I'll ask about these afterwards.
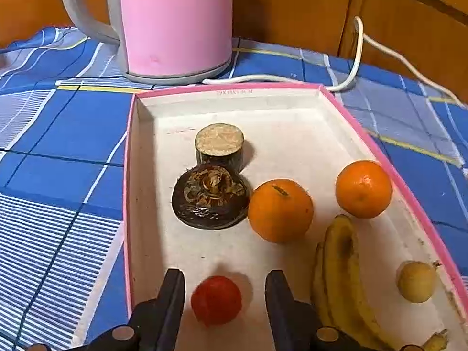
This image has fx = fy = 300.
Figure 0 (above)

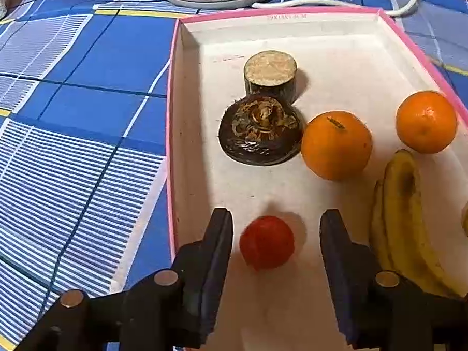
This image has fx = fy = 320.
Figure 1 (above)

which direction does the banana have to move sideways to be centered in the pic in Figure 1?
left
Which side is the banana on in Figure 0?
right
